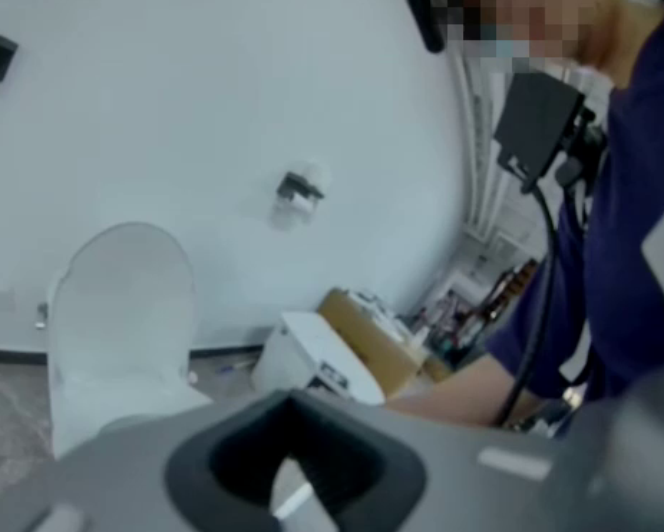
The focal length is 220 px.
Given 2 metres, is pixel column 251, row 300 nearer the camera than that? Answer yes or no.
yes
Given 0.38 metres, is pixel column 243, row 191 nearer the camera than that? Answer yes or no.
no
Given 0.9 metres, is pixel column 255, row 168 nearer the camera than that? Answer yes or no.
yes
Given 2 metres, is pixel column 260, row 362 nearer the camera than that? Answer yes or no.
yes
